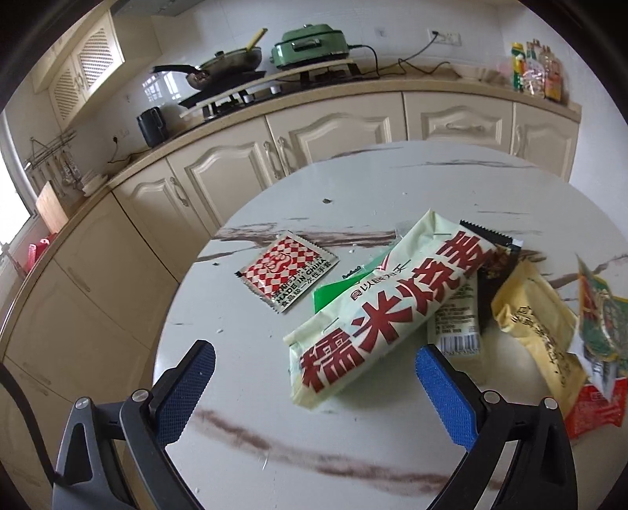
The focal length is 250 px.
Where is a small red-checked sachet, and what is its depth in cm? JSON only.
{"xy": [289, 271], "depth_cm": 19.9}
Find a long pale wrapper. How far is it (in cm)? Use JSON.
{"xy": [387, 314], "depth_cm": 12.1}
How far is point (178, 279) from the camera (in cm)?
121.7
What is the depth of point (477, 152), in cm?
28.5
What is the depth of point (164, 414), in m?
0.06
